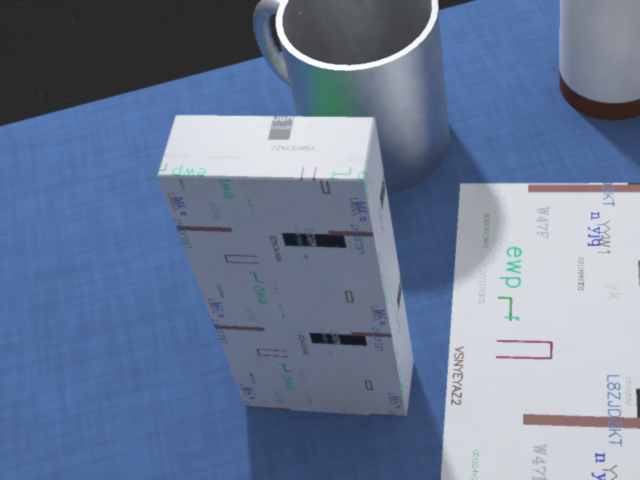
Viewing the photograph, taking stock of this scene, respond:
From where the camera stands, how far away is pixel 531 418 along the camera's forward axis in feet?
2.000

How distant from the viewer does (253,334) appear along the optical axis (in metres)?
0.578

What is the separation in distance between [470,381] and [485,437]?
33mm

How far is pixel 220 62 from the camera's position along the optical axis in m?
1.922

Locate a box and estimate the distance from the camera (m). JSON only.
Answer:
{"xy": [294, 258], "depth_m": 0.523}

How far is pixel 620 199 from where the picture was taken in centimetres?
68.6

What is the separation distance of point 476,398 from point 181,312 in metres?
0.174

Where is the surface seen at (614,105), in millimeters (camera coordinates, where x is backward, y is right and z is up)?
(-713, 173, 79)

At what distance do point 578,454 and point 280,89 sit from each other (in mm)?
314

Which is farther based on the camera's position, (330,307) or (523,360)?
(523,360)

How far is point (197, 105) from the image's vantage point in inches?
30.79

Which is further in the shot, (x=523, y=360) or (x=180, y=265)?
(x=180, y=265)

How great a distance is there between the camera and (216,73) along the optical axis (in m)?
0.798

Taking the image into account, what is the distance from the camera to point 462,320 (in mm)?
651

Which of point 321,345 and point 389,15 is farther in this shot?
point 389,15

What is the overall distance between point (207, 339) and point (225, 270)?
0.453 ft

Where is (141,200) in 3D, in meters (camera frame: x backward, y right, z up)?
(-0.739, -0.109, 0.024)

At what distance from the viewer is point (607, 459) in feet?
1.936
